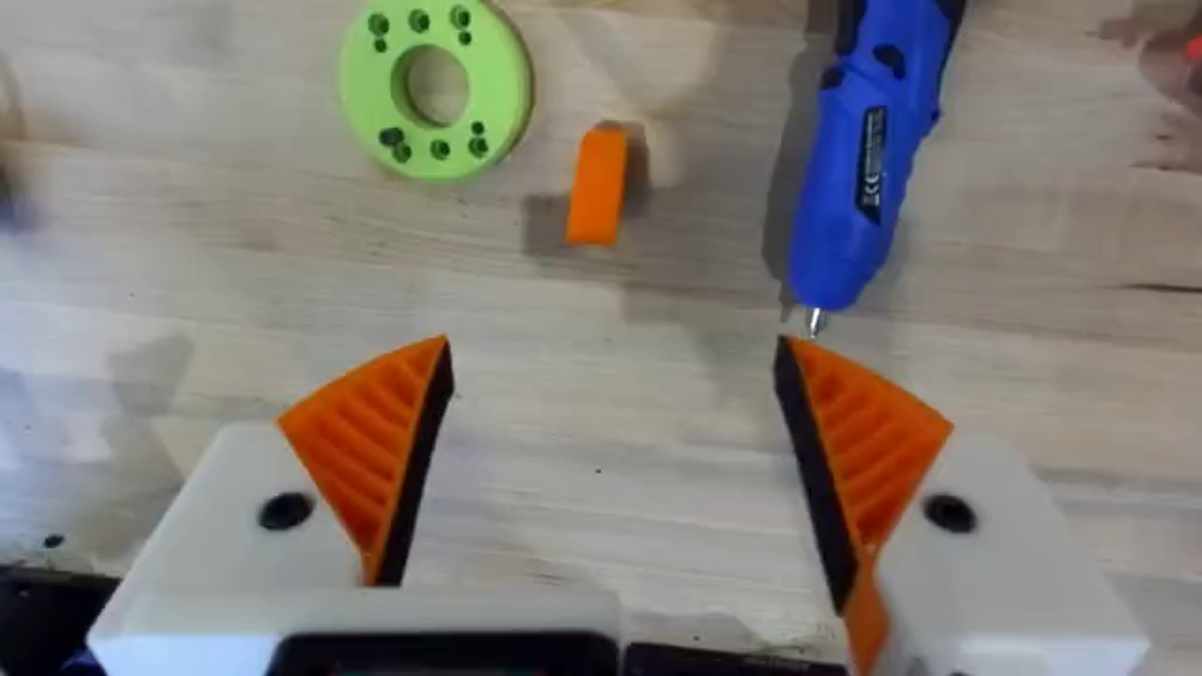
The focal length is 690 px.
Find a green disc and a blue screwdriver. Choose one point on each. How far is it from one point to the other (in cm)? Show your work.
Green disc: at (432, 151), depth ≈ 33.4 cm
Blue screwdriver: at (878, 96), depth ≈ 29.2 cm
Offset across the image ≈ 20.0 cm
Depth offset = 33.4 - 29.2 = 4.2 cm
Straight-line distance = √(offset across the image² + depth offset²) = √(20.0² + 4.2²) = 20.4 cm
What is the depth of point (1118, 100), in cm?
32.5
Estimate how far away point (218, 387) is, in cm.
40.6
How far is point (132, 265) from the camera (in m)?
0.381
